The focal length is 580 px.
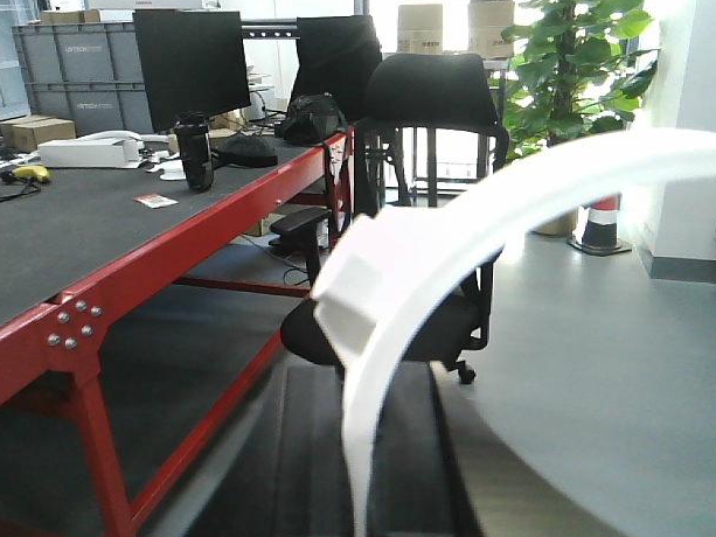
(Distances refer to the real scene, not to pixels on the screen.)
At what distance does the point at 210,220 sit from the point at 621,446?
127.3cm

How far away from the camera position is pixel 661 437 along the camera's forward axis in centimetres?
167.0

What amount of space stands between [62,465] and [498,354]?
1410 mm

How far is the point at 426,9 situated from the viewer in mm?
2847

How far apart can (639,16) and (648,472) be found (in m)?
2.021

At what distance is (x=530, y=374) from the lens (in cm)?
195.9

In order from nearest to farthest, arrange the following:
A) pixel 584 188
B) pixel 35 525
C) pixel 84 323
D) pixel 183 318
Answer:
pixel 584 188 < pixel 84 323 < pixel 35 525 < pixel 183 318

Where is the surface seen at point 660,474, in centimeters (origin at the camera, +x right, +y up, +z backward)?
(78.8, -53.7, -154.6)

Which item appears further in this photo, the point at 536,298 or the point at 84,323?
the point at 536,298

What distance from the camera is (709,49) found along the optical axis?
2.130 metres

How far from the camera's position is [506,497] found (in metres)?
0.072

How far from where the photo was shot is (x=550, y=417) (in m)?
1.763

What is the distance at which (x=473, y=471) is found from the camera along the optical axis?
7.8cm

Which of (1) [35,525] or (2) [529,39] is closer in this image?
(1) [35,525]

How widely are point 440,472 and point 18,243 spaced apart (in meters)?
1.378

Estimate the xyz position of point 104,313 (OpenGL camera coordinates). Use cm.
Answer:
(-47.4, -8.4, -109.4)

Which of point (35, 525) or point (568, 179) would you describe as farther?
point (35, 525)

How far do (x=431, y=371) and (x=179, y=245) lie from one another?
1.261 m

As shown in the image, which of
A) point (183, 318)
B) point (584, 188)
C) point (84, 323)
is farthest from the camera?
point (183, 318)

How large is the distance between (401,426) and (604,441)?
1.773 meters

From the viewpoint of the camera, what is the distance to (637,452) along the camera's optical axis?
5.310 feet

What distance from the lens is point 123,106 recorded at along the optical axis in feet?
6.956

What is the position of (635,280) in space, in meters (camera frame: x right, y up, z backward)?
(1.194, -0.052, -2.521)
